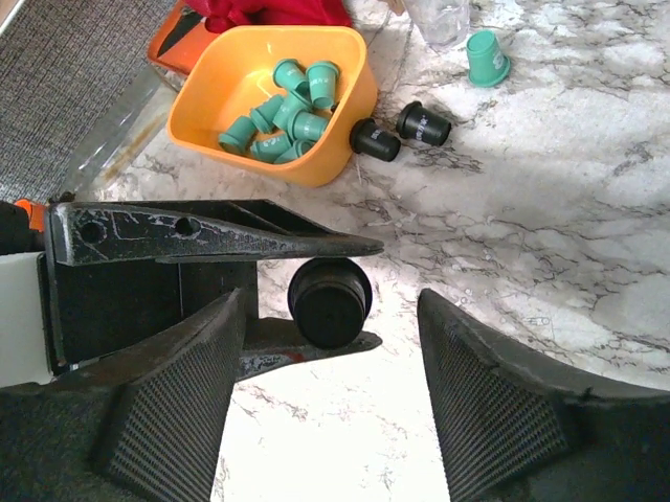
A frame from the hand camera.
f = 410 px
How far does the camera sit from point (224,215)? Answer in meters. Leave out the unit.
0.20
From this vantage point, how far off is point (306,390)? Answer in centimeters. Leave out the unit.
37
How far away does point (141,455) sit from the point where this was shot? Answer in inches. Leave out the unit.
3
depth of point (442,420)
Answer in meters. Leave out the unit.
0.11
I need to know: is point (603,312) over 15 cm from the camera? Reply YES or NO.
YES
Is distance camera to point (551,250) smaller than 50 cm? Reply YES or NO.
YES
